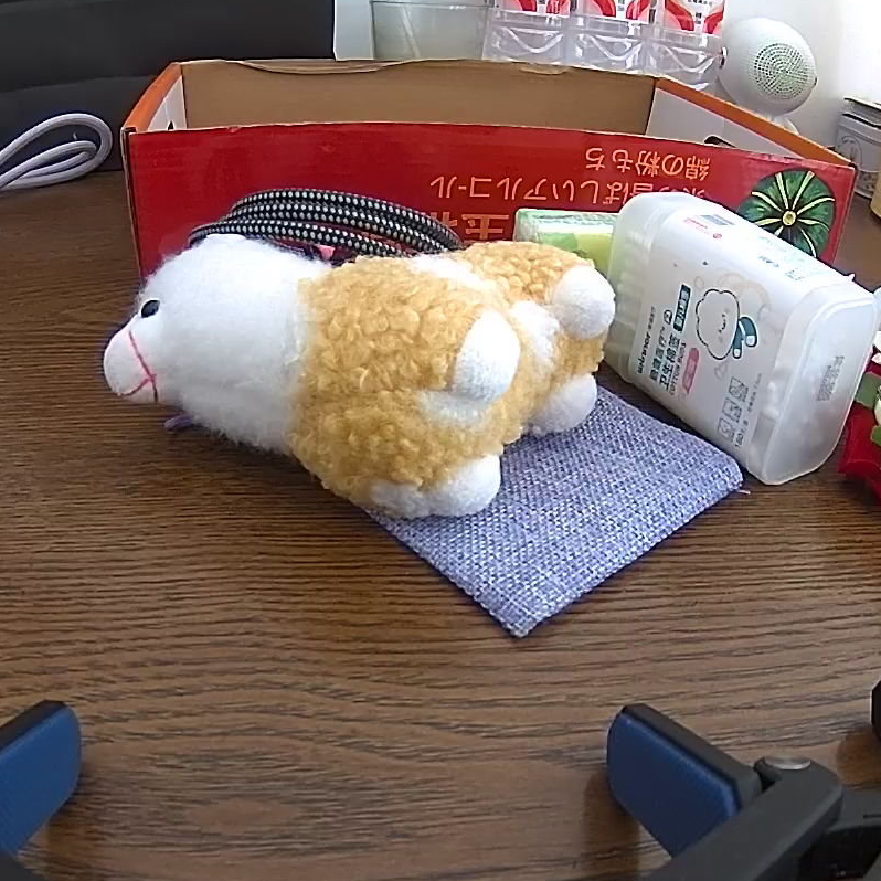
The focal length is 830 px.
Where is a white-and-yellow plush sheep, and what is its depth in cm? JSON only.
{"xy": [363, 365], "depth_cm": 18.1}
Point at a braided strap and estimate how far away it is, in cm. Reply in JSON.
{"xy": [330, 222], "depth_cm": 23.3}
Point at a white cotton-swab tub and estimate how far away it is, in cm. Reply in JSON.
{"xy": [739, 327], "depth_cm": 21.0}
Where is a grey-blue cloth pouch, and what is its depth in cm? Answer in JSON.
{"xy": [573, 509], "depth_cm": 20.6}
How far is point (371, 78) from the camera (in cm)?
47.1
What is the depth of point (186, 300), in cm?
20.5
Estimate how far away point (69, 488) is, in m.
0.222
